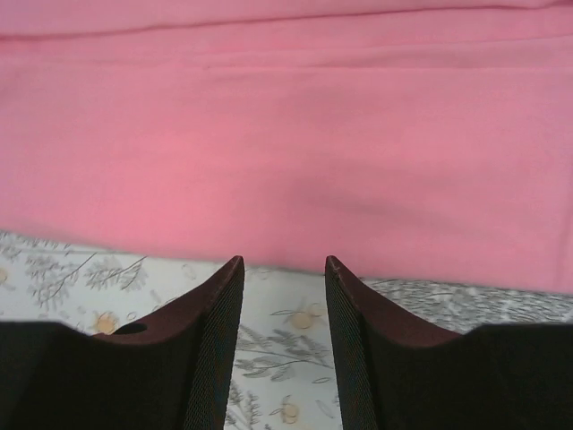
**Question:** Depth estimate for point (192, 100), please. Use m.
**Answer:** 0.198 metres

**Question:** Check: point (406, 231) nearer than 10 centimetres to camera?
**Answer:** No

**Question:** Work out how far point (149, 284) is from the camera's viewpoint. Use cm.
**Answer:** 22.3 centimetres

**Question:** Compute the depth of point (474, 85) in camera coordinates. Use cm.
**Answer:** 16.5 centimetres

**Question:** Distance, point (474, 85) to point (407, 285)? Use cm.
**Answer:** 10.4 centimetres

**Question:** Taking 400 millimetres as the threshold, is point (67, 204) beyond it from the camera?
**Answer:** No

